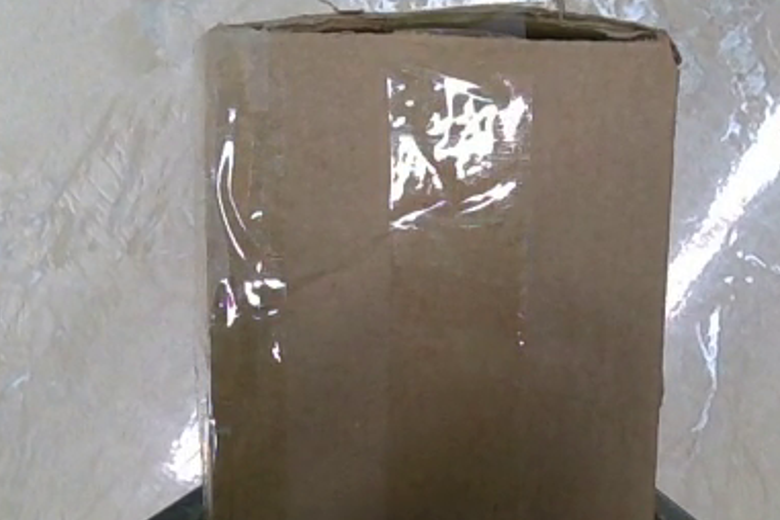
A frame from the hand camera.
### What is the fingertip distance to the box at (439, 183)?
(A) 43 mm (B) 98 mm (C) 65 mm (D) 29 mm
(C) 65 mm

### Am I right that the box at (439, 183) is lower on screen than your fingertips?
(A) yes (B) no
(B) no

